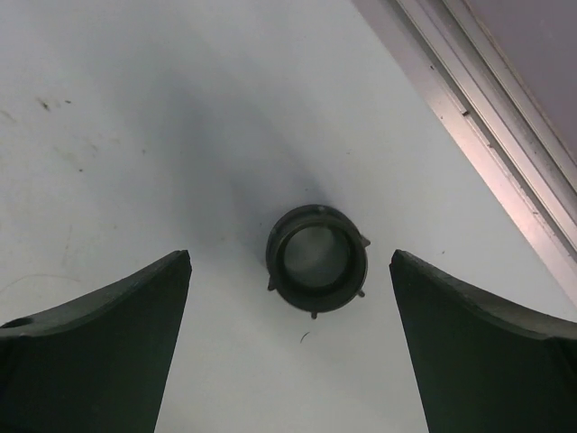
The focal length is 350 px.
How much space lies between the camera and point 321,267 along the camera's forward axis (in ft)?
0.709

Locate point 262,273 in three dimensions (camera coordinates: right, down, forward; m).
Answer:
(-0.017, 0.040, 0.231)

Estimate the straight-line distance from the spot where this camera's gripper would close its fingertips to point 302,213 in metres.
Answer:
0.069

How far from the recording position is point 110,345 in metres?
0.084

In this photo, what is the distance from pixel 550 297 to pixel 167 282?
0.829ft

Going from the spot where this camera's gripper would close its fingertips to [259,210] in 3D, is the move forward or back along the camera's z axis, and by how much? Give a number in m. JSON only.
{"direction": "forward", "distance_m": 0.077}

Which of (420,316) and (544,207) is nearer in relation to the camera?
(420,316)

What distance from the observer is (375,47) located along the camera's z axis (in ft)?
0.717

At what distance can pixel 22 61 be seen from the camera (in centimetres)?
21.7

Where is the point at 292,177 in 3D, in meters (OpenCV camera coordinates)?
(0.003, -0.024, 0.225)

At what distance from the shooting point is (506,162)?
0.228 meters

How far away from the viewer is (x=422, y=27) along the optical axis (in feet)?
0.715

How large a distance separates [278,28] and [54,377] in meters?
0.215

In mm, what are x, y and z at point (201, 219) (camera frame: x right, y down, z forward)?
(-56, 4, 226)

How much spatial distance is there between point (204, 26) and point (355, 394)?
263mm

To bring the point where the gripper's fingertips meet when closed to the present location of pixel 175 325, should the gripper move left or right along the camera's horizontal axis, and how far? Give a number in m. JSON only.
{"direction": "left", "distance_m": 0.041}

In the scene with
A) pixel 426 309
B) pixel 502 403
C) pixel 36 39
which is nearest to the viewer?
pixel 502 403

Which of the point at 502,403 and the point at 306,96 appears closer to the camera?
the point at 502,403

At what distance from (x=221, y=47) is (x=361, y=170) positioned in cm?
11.7

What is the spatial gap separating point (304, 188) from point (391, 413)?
170 millimetres

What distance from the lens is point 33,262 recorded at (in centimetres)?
22.7

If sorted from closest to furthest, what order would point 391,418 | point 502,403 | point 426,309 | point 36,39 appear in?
point 502,403 → point 426,309 → point 36,39 → point 391,418

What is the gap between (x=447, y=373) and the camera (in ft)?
0.311

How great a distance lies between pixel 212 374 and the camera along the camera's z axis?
23.6cm

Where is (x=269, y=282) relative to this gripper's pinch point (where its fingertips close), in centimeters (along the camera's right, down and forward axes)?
(-1.1, 2.7, 7.4)

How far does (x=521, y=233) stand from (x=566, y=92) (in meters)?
0.089

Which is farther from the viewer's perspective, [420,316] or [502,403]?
[420,316]
